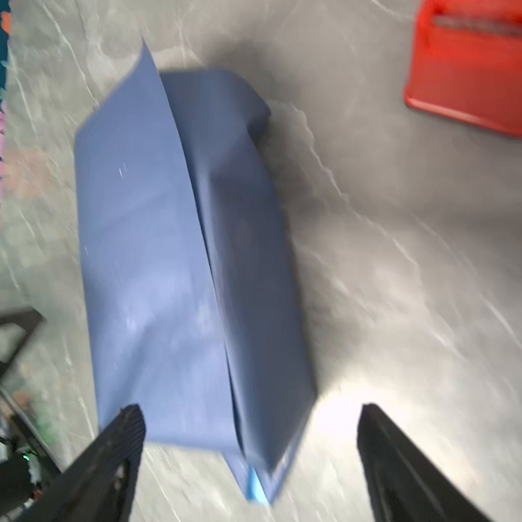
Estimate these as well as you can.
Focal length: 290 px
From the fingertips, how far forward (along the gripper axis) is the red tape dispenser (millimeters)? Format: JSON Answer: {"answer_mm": 55}
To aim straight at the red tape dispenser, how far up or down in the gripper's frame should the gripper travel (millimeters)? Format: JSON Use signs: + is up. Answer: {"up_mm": 99}
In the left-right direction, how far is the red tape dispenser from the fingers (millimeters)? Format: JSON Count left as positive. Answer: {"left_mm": -88}
